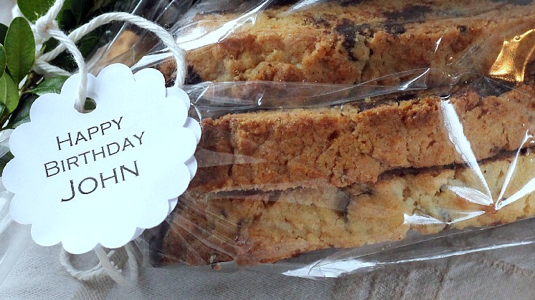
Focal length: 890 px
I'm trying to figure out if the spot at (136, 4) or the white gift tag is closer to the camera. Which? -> Looks like the white gift tag.
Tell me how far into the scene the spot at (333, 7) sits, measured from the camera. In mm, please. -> I'd estimate 248mm.
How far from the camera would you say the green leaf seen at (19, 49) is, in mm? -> 233mm, roughly.
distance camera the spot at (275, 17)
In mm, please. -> Looks like 245mm.
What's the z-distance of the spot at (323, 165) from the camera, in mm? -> Depth: 222mm.
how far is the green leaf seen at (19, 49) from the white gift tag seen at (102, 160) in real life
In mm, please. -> 41mm
